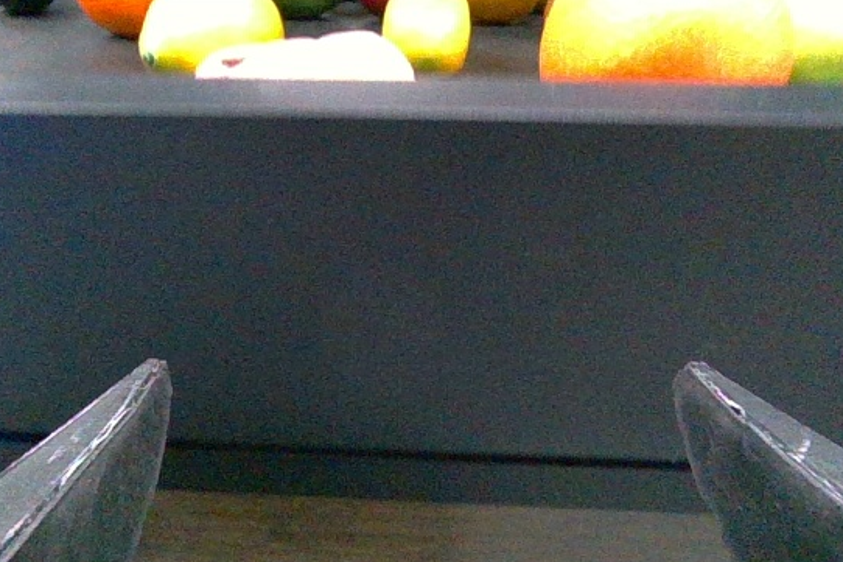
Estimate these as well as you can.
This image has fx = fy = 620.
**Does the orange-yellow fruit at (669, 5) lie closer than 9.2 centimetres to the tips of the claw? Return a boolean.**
False

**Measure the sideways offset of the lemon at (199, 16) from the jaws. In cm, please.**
10.5 centimetres to the left.

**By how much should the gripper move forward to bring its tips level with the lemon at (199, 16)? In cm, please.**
29.5 centimetres.

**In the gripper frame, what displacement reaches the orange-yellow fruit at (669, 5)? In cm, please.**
9.5 centimetres to the right, 3.6 centimetres up, 14.8 centimetres forward.

